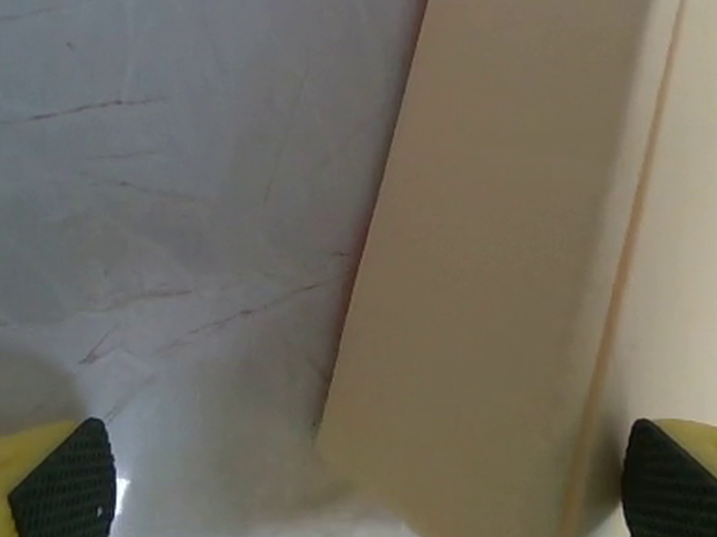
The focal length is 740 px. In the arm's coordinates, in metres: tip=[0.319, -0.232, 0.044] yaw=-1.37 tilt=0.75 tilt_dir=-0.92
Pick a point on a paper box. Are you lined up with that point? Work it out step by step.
Paper box: at (597, 160)
Going straight down, the gripper lands at: (261, 394)
Offset right in the image ~ 0.024 m
Offset up in the image ~ 0.038 m
Image right, in the arm's axes = (cos(yaw), sin(yaw)) = (cos(-1.37), sin(-1.37)) = (0.199, -0.980)
Image up, in the arm's axes = (-sin(yaw), cos(yaw)) = (0.980, 0.199)
Move = offset right * image right + offset up * image up = 0.024 * (0.199, -0.980) + 0.038 * (0.980, 0.199) = (0.042, -0.016) m
Target = tip + move = (0.319, -0.232) + (0.042, -0.016) = (0.361, -0.248) m
Distance to move = sqrt(0.042**2 + (-0.016)**2) = 0.045 m
Lined up (within 0.02 m)? 0.045 >= 0.02, so no
